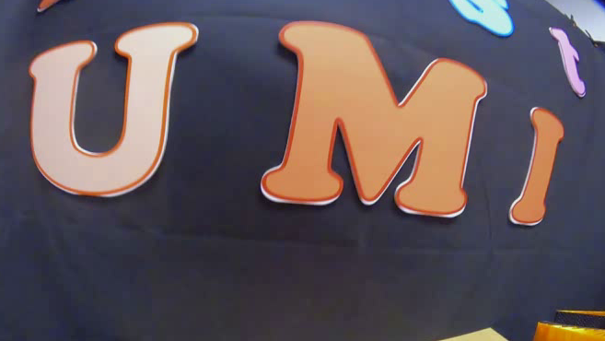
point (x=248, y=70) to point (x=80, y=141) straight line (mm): 273
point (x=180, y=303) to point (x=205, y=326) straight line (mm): 72
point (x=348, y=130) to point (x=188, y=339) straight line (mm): 494
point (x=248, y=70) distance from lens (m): 0.392
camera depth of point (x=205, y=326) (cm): 42.6
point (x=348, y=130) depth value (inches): 16.8
